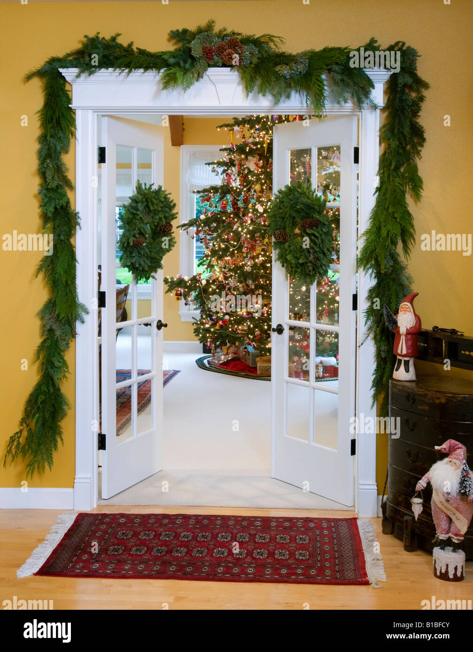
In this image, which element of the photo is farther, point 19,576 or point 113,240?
point 113,240

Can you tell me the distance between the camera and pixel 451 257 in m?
3.52

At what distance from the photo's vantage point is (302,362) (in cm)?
391

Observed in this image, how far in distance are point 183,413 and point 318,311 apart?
2.50m

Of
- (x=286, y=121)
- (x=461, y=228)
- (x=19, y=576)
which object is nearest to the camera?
(x=19, y=576)

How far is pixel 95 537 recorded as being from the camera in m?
3.27

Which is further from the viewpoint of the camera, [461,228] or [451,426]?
[461,228]

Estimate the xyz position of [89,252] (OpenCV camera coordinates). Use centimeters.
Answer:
(-83, -41, 357)

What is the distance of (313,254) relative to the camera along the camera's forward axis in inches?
145

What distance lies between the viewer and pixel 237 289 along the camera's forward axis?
6996mm

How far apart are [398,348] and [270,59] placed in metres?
1.68

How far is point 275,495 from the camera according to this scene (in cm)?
390

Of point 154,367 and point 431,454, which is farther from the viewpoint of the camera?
point 154,367

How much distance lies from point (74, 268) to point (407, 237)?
1.85 m

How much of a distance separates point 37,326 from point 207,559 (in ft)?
5.31

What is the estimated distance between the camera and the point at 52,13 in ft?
11.5

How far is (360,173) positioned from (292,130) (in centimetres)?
59

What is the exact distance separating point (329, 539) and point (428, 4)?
2.90 meters

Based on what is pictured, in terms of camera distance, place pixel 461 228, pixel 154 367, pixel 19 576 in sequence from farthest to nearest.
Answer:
pixel 154 367, pixel 461 228, pixel 19 576

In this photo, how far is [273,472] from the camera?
4191mm

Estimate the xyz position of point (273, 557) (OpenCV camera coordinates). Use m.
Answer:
(0.18, 1.12, 3.07)

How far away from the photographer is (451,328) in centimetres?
351

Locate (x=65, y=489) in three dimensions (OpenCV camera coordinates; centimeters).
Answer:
(-100, 95, 369)
